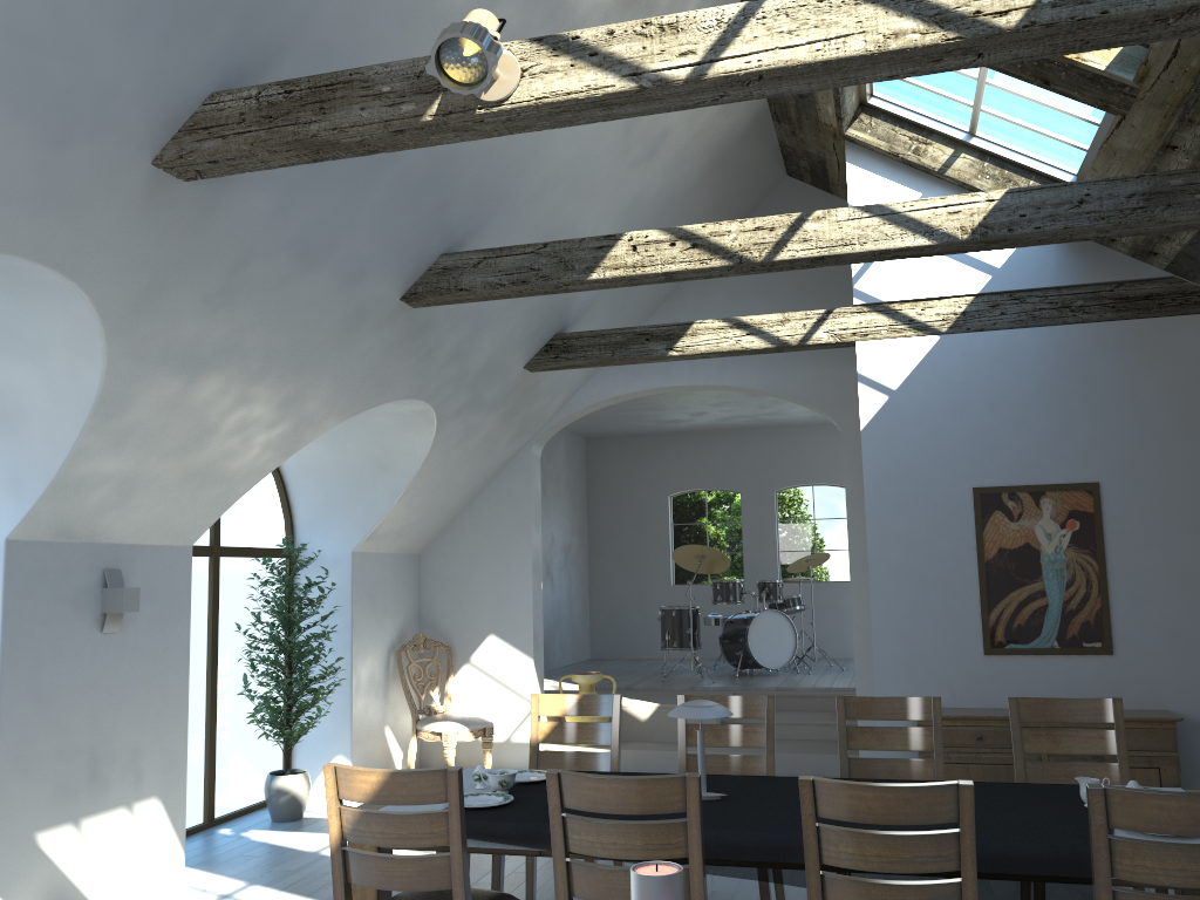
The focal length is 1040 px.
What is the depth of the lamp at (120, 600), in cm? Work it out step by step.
Edge pixels: (117, 568), (115, 633)
Actual size: about 33.3 cm
Apparent size = sqrt((117 - 115)^2 + (633 - 568)^2) = 65 px
Depth = focal length * actual size / apparent size = 1040 * 33.3 / 65 = 532.8 cm
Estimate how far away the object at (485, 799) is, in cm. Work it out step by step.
Edge pixels: (463, 801), (513, 798)
Actual size: about 18.6 cm
Apparent size = sqrt((513 - 463)^2 + (801 - 798)^2) = 50 px
Depth = focal length * actual size / apparent size = 1040 * 18.6 / 50 = 386.9 cm
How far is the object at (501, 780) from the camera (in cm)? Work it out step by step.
Edge pixels: (480, 778), (516, 781)
Actual size: about 14.0 cm
Apparent size = sqrt((516 - 480)^2 + (781 - 778)^2) = 36 px
Depth = focal length * actual size / apparent size = 1040 * 14.0 / 36 = 404.4 cm
